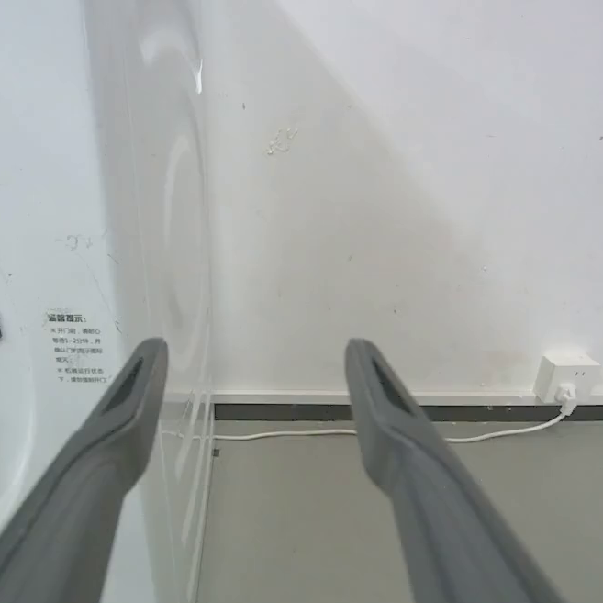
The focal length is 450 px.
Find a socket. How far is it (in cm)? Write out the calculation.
Pixel: (566, 365)
Opposite edges: (538, 377), (598, 377)
Span in the image = 598 - 538 = 60 px
Physical span ≈ 11.2 cm
Depth = focal length × physical span / span in the image = 450 × 11.2 / 60 = 84.0 cm
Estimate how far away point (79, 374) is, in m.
0.271
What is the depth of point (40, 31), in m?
0.197
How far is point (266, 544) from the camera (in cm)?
67.2
